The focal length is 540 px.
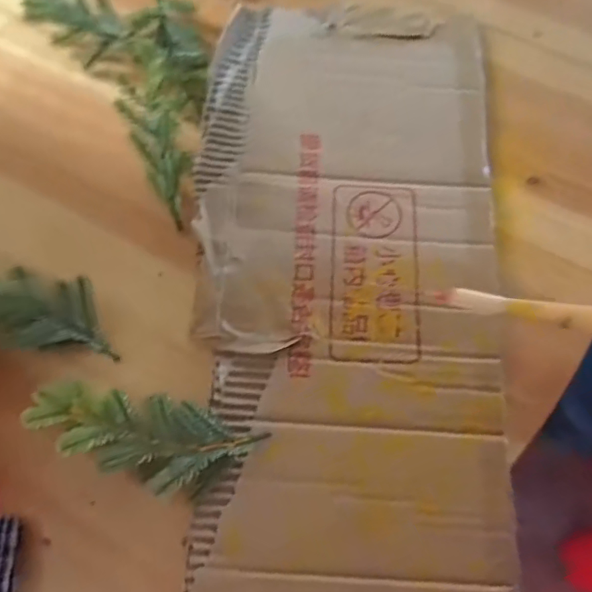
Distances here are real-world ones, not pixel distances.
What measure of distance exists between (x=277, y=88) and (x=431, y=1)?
0.160 meters

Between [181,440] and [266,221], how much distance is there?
146 mm

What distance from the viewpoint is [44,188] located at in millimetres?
371

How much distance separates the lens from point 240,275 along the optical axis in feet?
1.099

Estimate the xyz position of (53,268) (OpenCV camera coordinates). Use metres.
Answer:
(-0.152, -0.017, 0.346)

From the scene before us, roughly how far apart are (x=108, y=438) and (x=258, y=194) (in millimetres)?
175

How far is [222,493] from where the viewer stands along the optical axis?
0.291 meters

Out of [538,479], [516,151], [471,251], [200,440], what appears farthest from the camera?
[538,479]

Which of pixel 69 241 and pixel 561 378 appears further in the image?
pixel 69 241

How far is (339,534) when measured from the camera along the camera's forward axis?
28.2 centimetres

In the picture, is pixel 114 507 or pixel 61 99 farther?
pixel 61 99

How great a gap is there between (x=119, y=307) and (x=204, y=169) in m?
0.106

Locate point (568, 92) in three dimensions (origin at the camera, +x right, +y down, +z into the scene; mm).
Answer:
(203, -151, 391)

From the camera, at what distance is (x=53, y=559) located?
0.946 feet

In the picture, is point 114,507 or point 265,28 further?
point 265,28

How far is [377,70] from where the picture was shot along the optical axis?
1.295 ft

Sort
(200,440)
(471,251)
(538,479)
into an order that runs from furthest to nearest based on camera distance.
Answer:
(538,479) → (471,251) → (200,440)

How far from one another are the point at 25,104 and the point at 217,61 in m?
0.143

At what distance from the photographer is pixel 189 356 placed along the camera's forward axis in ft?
1.068

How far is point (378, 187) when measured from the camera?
360 mm

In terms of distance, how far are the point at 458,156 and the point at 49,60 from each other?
1.020ft

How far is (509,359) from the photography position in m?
0.310

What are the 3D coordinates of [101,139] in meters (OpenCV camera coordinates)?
(-0.136, -0.110, 0.386)
